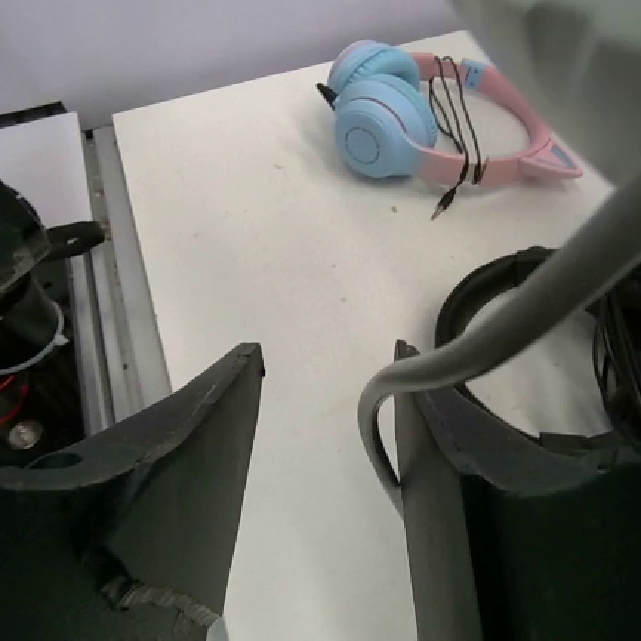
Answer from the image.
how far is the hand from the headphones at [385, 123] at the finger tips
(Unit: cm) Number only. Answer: 34.2
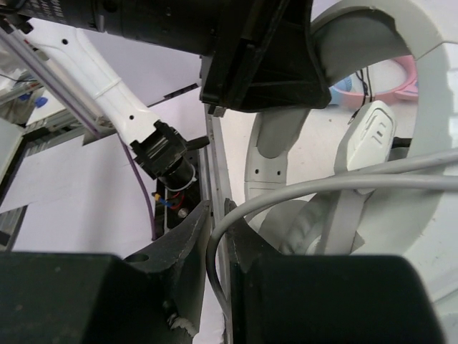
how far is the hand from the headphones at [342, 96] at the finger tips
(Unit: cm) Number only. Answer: 41.6
